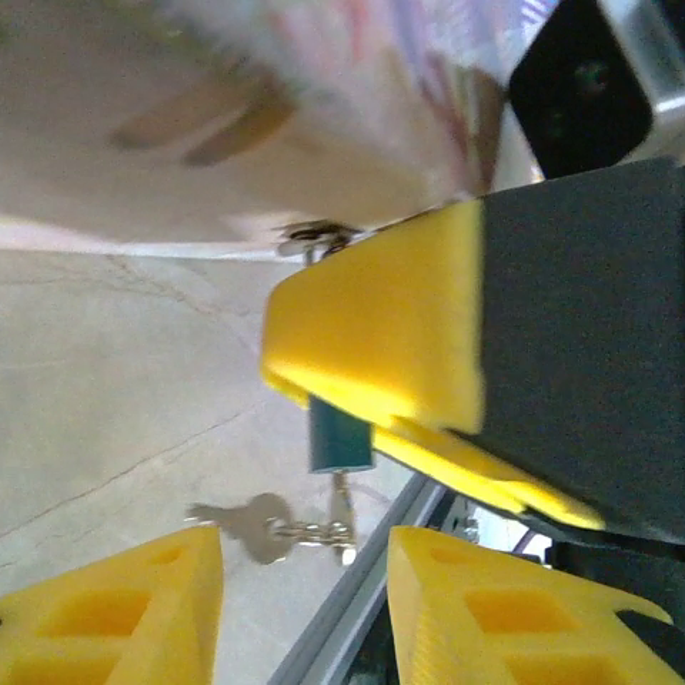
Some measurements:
**Question:** fingertips—the key located at (x=250, y=523) distance? Round it. Use a full sentence.
**Answer:** The distance from the fingertips to the key located at (x=250, y=523) is 10 cm.

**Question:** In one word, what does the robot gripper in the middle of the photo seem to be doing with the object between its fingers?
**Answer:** Holding

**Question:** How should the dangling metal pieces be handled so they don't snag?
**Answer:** Move slowly and keep them clear of edges.

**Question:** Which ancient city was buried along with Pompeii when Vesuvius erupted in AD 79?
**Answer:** Herculaneum

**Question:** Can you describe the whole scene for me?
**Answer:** A black gripper with yellow fingers holds a dark teal object, with small metal pieces that look like keys hanging below it. Two more yellow gripper fingers reach in from the bottom of the view. Behind them are a pale surface with thin crack-like lines, a silver metal rail, and a blurry beige area at the top.

**Question:** From the tips of the fingers, how far is it to the spot located at (x=337, y=433)? Round it. Use a full sentence.
**Answer:** The separation between the fingertips and the spot located at (x=337, y=433) measures 2 cm.

